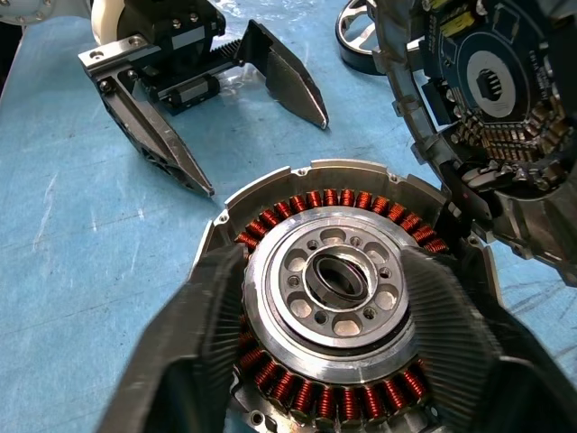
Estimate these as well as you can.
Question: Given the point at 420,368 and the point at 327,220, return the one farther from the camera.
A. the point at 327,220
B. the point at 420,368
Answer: A

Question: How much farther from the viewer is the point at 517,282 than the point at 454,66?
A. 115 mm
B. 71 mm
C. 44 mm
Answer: C

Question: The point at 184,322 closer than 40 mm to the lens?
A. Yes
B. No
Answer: B

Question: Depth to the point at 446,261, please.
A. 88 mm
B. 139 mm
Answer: A

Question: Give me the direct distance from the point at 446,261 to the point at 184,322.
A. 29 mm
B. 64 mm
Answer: B

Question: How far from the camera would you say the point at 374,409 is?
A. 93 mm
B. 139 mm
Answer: A

